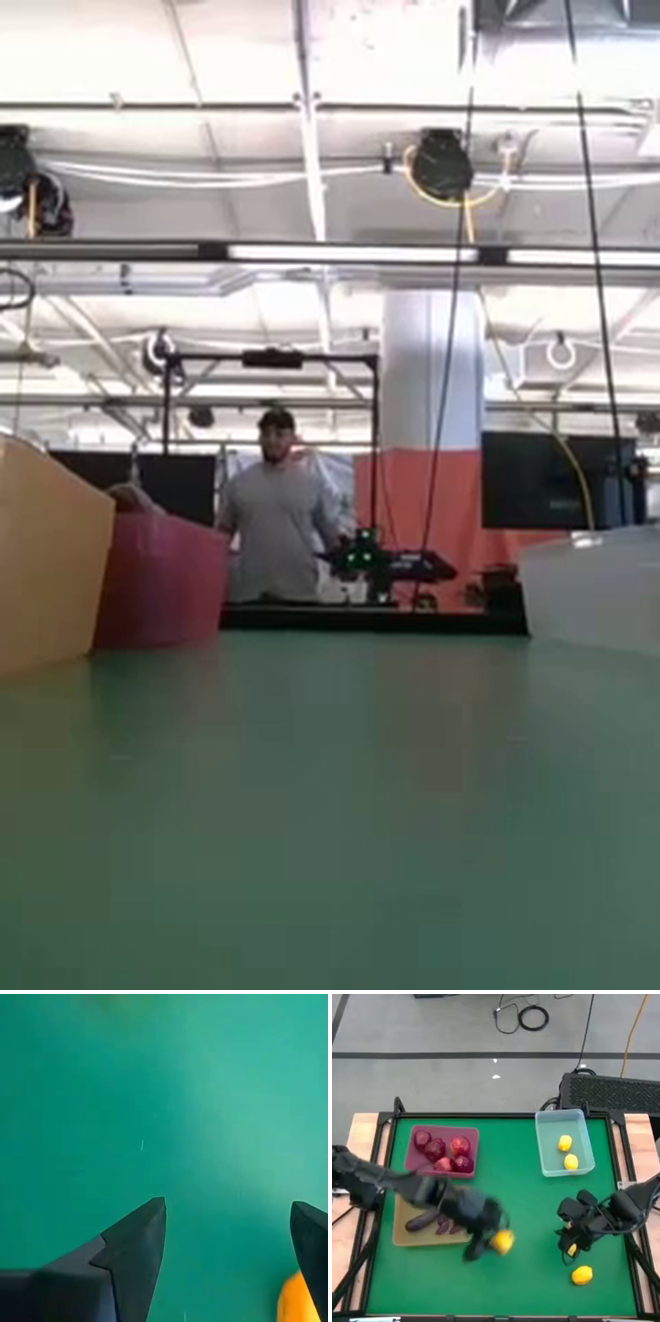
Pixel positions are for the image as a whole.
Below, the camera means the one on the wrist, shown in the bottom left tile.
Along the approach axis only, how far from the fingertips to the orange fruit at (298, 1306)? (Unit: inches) 2.1 in ahead.
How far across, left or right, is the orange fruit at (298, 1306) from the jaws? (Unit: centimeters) Around 5.3 cm right.
